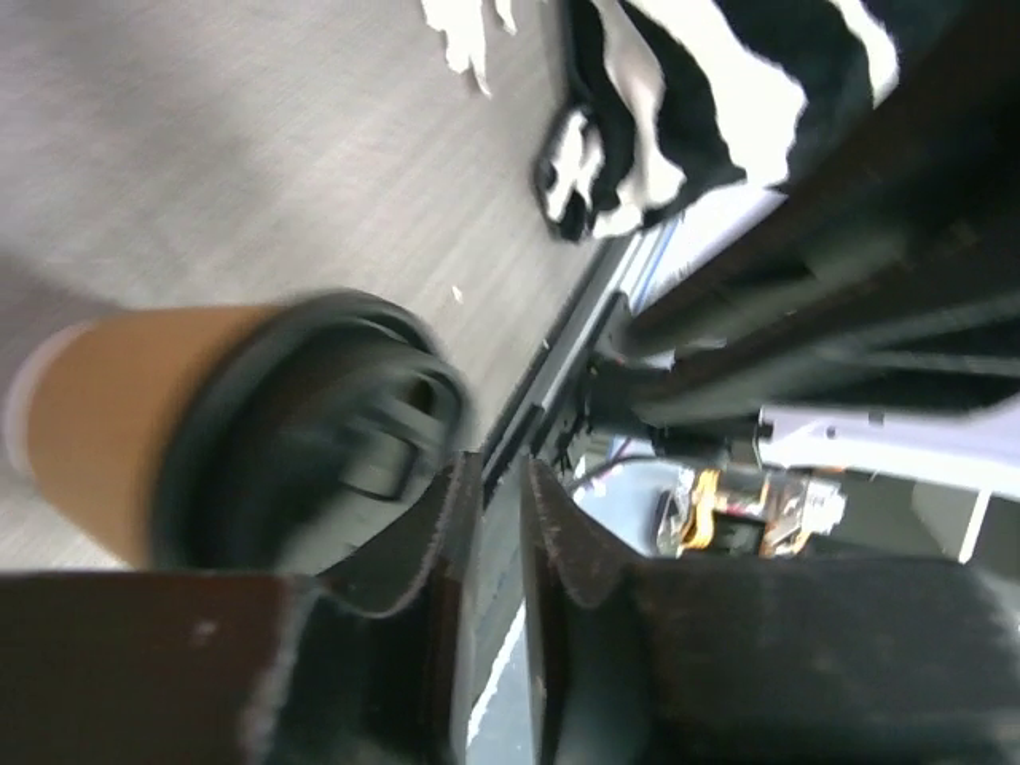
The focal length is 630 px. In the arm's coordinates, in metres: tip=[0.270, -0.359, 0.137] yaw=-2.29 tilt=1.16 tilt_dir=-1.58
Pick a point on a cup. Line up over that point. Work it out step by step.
Cup: at (145, 415)
Going straight down, the gripper lands at: (438, 450)
Offset right in the image ≈ -0.054 m
Offset up in the image ≈ 0.018 m
Image right, in the arm's axes = (cos(yaw), sin(yaw)) = (cos(-2.29), sin(-2.29)) = (-0.659, -0.752)
Image up, in the arm's axes = (-sin(yaw), cos(yaw)) = (0.752, -0.659)
Move = offset right × image right + offset up × image up = -0.054 × (-0.659, -0.752) + 0.018 × (0.752, -0.659) = (0.049, 0.029) m
Target = tip + move = (0.270, -0.359) + (0.049, 0.029) = (0.319, -0.330) m
Distance to move = √(0.049² + 0.029²) = 0.057 m
Lined up to begin with (within 0.02 m)? 0.057 ≥ 0.02, so no
